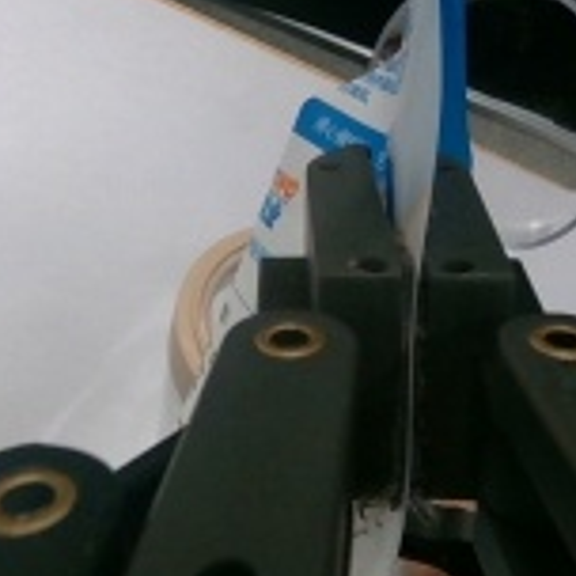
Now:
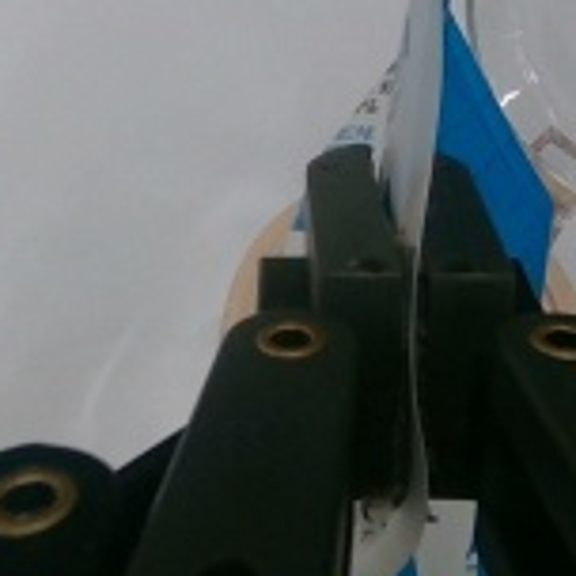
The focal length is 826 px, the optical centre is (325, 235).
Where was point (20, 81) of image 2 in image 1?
[34, 203]
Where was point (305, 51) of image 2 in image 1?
[261, 210]
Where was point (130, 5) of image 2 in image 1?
[129, 164]
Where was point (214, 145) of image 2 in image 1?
[180, 264]
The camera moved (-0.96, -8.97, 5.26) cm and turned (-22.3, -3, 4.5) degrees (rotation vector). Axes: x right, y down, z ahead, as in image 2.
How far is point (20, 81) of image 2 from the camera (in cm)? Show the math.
Match in image 1: (34, 203)
Lens distortion: small
Without the rotation = (34, 203) rotated by (22.3, 3, -4.5) degrees = (43, -113)
Shift in y = -113 − 81 = -194 px
Pixels from centre = -113 − 235 = -348 px
Depth = (focal length × move down − pixels from centre × move ahead) / shift = (826 × (-8.97) − (-348) × 5.26) / (-194) = (-7409.22 − (-1830.48)) / (-194) = -5578.74 / (-194) = 28.8 cm
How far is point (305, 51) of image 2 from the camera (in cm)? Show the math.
Match in image 1: (261, 210)
Lens distortion: small
Without the rotation = (261, 210) rotated by (22.3, 3, -4.5) degrees = (286, -128)
Shift in y = -128 − 51 = -179 px
Pixels from centre = -128 − 235 = -363 px
Depth = (focal length × move down − pixels from centre × move ahead) / shift = (826 × (-8.97) − (-363) × 5.26) / (-179) = (-7409.22 − (-1909.38)) / (-179) = -5499.84 / (-179) = 30.7 cm
